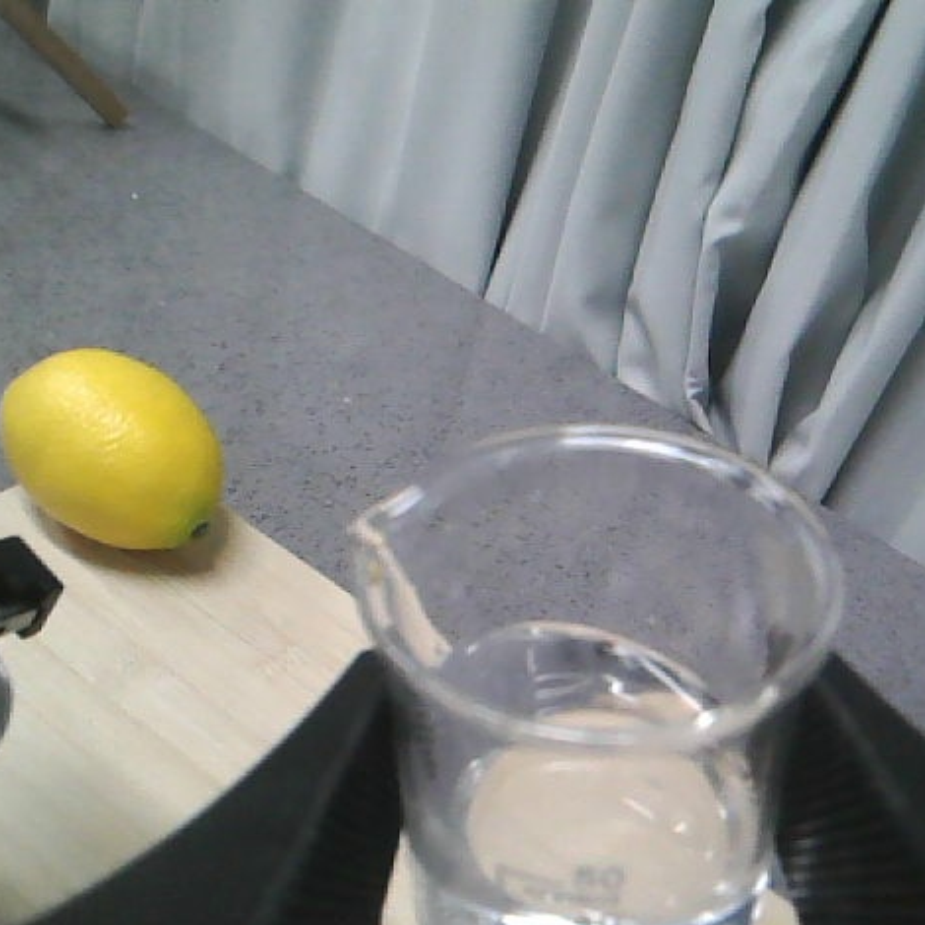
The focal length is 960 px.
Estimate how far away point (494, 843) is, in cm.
11.5
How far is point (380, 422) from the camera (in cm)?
53.9
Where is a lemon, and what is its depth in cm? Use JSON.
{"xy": [107, 441], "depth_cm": 33.9}
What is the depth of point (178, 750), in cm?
31.2
